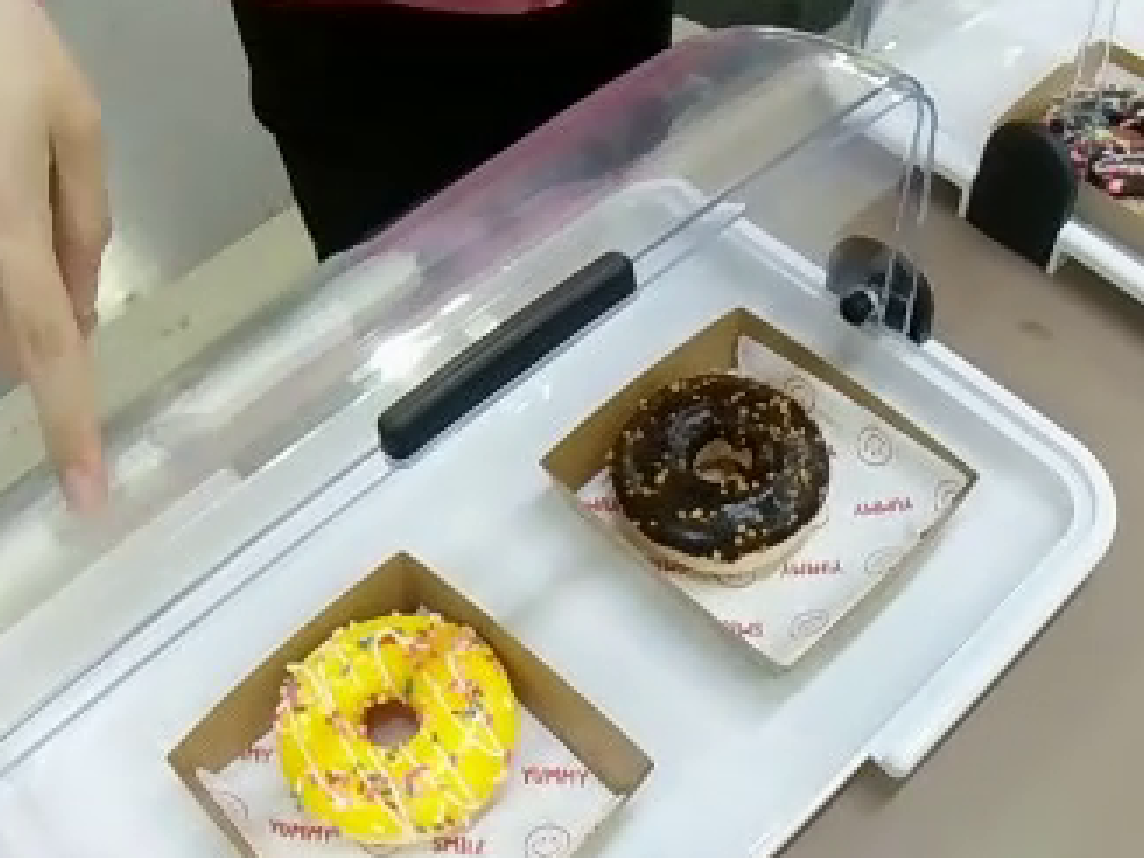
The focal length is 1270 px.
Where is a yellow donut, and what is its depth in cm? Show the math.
Pixel: (390, 796)
Opposite edges: (282, 745), (515, 716)
Size in pixels = sqrt((515 - 282)**2 + (745 - 716)**2) = 235 px
Actual size ~ 9.0 cm
Depth = focal length * actual size / size in pixels = 1270 * 9.0 / 235 = 48.6 cm
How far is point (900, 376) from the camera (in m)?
0.572
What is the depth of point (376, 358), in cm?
37.4
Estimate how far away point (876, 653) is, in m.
0.514
